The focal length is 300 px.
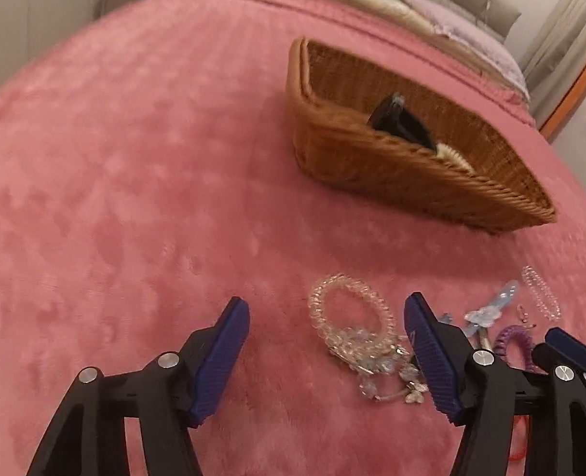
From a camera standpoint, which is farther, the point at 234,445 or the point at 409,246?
the point at 409,246

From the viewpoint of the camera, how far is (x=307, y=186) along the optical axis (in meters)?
0.207

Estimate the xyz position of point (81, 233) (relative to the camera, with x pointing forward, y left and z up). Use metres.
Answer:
(0.131, 0.115, 0.001)

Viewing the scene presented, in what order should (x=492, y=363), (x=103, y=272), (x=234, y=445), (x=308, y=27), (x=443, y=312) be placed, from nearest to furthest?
(x=492, y=363)
(x=234, y=445)
(x=103, y=272)
(x=443, y=312)
(x=308, y=27)

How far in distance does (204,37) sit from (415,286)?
0.409 meters

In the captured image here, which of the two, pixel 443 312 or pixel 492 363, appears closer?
pixel 492 363

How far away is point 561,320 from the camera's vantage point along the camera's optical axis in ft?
0.689

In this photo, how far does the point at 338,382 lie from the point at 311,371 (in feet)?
0.047

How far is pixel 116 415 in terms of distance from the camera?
0.061 metres

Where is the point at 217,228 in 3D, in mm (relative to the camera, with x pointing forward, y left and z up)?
(163, 42, 5)

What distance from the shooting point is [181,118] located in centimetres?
21.1

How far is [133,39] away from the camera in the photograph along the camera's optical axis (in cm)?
28.5

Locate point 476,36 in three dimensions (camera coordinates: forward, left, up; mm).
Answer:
(919, -803, 916)

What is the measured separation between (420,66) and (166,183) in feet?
2.635

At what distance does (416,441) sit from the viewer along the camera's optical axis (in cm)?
11.6

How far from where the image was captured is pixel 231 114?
234 mm

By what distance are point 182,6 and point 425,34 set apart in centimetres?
92.6

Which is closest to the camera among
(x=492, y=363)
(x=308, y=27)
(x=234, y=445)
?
(x=492, y=363)

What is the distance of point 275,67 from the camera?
0.326 meters

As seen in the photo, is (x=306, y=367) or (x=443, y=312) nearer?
(x=306, y=367)

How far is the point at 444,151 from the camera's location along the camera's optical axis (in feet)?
0.882

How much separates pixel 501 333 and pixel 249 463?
19.2cm
